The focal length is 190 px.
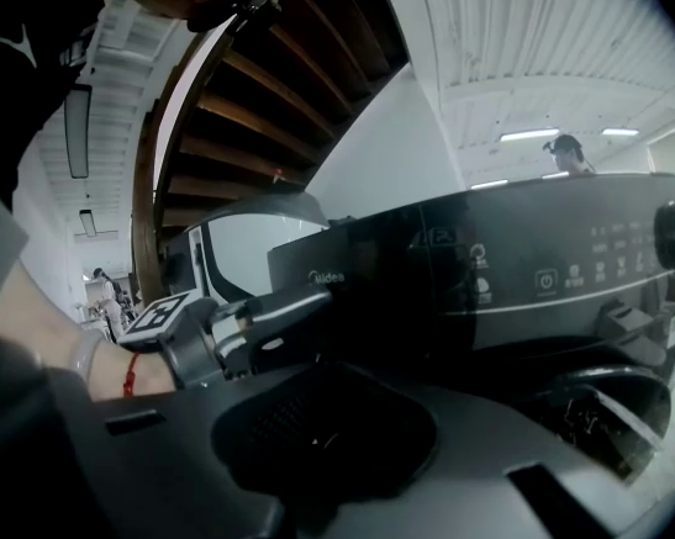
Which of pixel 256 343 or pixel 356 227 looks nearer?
pixel 256 343

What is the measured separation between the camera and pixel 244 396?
60 mm

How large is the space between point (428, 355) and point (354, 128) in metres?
2.006

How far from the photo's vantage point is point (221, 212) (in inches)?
19.60

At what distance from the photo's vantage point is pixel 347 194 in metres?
1.699

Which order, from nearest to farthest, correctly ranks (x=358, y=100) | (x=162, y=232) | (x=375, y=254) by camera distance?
(x=375, y=254)
(x=162, y=232)
(x=358, y=100)

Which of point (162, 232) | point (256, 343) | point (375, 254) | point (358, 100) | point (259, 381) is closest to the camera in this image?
point (259, 381)

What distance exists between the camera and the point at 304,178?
179.7cm

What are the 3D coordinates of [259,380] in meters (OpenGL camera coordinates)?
(-0.035, -0.051, -0.074)

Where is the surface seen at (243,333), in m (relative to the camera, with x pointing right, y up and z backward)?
(-0.071, -0.049, -0.128)

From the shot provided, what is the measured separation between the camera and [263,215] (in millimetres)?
488

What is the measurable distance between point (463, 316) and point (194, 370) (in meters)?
0.203

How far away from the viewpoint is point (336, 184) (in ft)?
5.639

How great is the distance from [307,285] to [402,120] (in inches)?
76.61

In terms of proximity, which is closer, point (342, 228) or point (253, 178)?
point (342, 228)

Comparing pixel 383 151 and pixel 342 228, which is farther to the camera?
pixel 383 151

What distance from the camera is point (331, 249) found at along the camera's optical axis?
0.181m

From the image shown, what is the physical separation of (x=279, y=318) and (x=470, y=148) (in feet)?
15.542

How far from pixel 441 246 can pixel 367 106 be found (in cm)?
202.4

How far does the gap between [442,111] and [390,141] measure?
1.522 meters

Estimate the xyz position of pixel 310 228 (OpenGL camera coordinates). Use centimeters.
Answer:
(-8.8, 13.3, -59.2)

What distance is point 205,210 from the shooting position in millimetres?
1300

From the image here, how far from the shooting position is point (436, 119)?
1.305 meters
